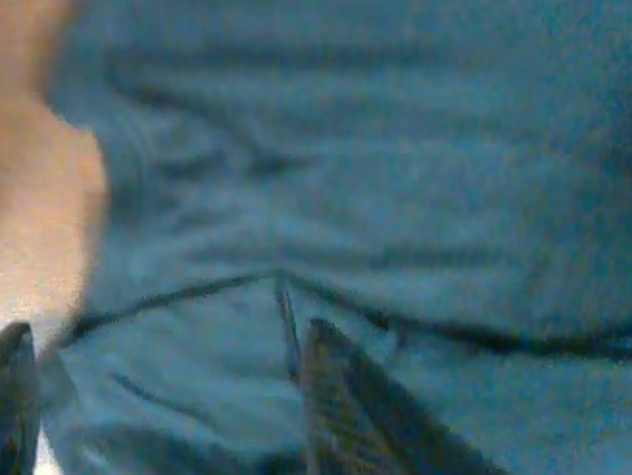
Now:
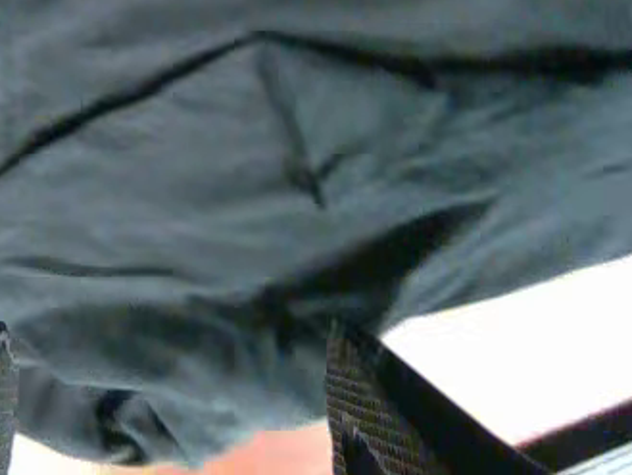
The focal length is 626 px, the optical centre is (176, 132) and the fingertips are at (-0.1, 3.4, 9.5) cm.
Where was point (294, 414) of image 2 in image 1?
out of view
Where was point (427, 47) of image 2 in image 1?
[385, 305]
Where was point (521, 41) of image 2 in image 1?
[453, 316]
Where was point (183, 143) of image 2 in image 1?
[227, 329]
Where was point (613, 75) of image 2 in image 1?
[523, 355]
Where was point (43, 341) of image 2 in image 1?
[113, 443]
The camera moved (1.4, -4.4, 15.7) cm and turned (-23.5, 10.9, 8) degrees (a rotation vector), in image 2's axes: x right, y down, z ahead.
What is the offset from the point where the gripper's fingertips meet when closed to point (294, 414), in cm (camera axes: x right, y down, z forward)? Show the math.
Match in image 1: out of view, so can't triangulate
Depth by eye ~ 27.7 cm
Right of the camera = (x - centre x) * depth / focal length = (294 - 176) * 27.7 / 626 = 5.2 cm
Down from the camera = (y - centre y) * depth / focal length = (414 - 132) * 27.7 / 626 = 12.5 cm
Offset = (right, down, depth) - fingertips = (5.2, 12.5, 27.7) - (-0.1, 3.4, 9.5) = (5.3, 9.1, 18.2) cm
If I closed now, would that point be between the fingertips? no
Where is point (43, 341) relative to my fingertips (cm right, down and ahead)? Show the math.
Match in image 1: (113, 443)
Lens distortion: small
With the camera's turn undone = (113, 443) rotated by (23.5, -10.9, -8) degrees = (25, 182)
Shift in y = 182 - 341 = -159 px
Pixels from centre = 182 - 132 = 50 px
Depth = (focal length * move down - pixels from centre * move ahead) / shift = (626 * (-4.4) - 50 * 15.7) / (-159) = (-2754.4 - 785) / (-159) = -3539.4 / (-159) = 22.3 cm
Right of the camera = (x - centre x) * depth / focal length = (43 - 176) * 22.3 / 626 = -4.7 cm
Down from the camera = (y - centre y) * depth / focal length = (341 - 132) * 22.3 / 626 = 7.4 cm
Offset = (right, down, depth) - fingertips = (-4.7, 7.4, 22.3) - (-0.1, 3.4, 9.5) = (-4.6, 4.0, 12.8) cm
If I closed now, would that point be between the fingertips? no
